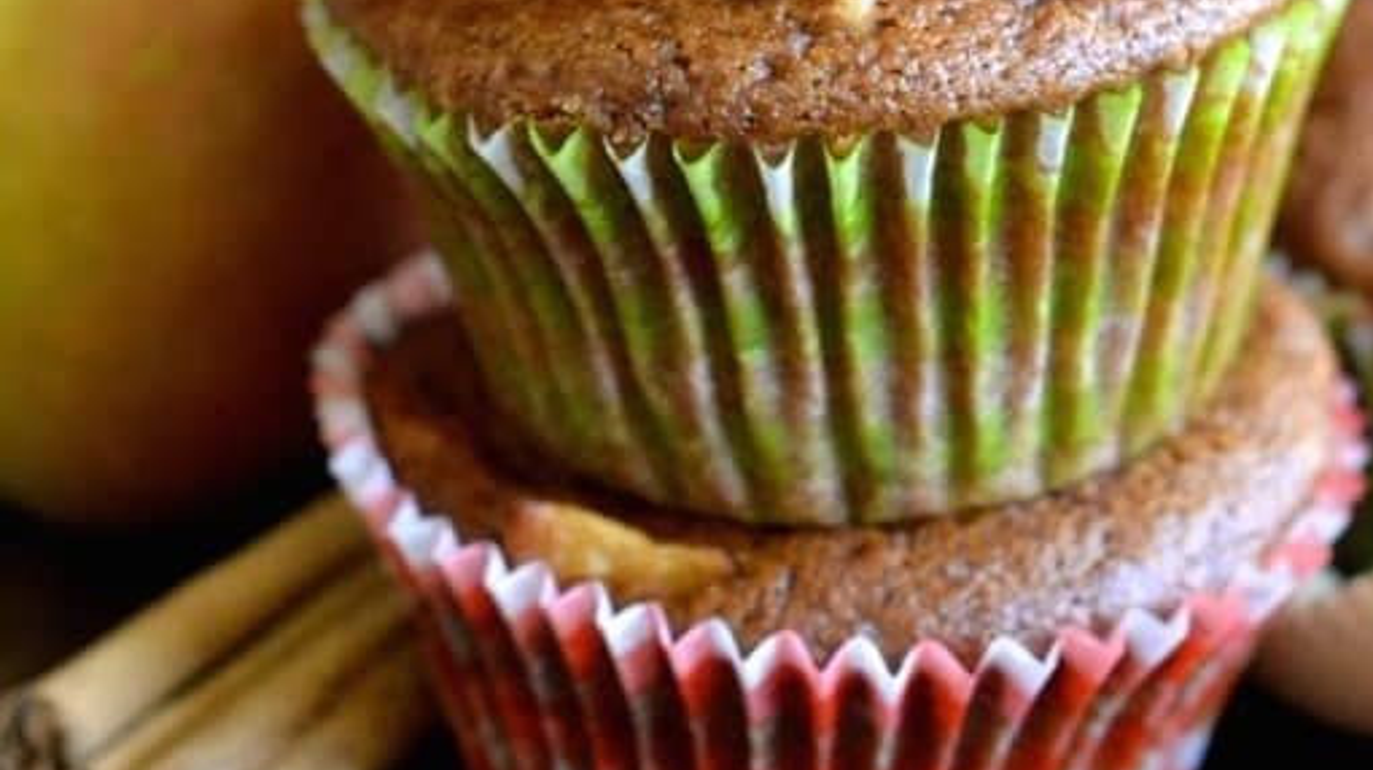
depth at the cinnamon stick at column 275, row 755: 12 in
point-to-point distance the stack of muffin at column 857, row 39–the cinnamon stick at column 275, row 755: 3 in
